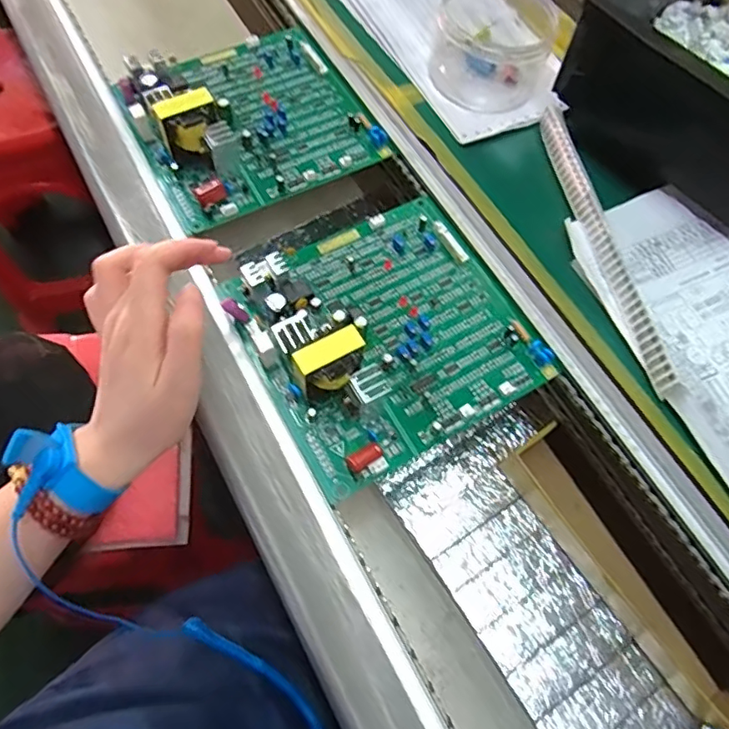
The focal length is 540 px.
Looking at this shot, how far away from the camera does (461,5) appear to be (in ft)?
1.646

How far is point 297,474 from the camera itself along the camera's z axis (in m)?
0.336

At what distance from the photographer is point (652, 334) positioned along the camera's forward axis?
14.12 inches

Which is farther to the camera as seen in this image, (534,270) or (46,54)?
(46,54)

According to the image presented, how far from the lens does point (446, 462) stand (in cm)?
44.5

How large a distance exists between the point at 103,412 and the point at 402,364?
0.190 metres

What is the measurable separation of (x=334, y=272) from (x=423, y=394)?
0.375 ft

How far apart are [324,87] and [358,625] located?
0.430m

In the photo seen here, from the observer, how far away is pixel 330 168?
0.441 m

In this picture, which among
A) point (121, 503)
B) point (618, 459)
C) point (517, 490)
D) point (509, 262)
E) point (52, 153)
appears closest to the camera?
point (618, 459)

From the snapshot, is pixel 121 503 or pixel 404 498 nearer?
pixel 404 498

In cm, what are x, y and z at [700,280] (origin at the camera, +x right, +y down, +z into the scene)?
(24.6, -6.1, 39.4)

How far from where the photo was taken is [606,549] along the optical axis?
0.422 m

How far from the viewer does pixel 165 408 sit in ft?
0.945

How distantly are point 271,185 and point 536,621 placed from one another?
393mm

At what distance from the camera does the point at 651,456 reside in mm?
351

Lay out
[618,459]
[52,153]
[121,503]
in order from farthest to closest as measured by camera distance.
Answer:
[52,153]
[121,503]
[618,459]

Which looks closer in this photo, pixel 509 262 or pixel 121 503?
pixel 509 262

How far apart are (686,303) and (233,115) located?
388 mm

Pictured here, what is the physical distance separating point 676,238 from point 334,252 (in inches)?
10.21

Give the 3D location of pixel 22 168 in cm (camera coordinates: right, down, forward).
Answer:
(-53.6, -30.6, 84.2)

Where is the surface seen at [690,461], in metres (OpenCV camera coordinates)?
(0.207, 0.062, 0.342)

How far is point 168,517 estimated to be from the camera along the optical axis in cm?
59.1
